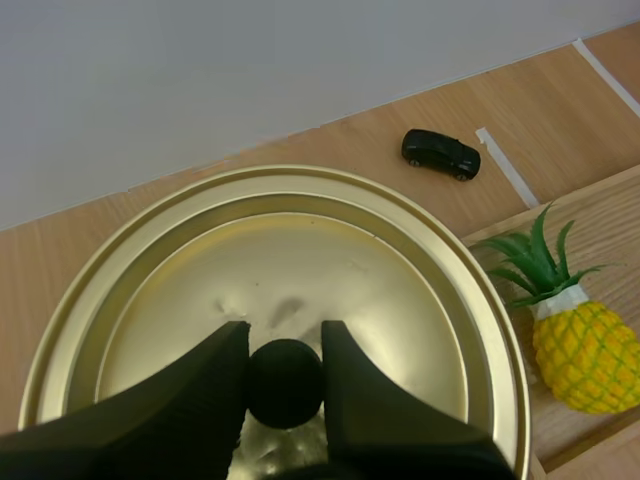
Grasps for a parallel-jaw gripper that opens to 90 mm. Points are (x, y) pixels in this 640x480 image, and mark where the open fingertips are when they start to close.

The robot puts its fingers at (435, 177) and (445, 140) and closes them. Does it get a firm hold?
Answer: Yes

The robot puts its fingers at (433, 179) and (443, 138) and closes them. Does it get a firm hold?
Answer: Yes

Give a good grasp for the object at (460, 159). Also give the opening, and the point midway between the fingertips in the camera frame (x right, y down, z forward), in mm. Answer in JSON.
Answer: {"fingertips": [[417, 122], [450, 196]], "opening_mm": 78, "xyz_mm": [92, -70, 336]}

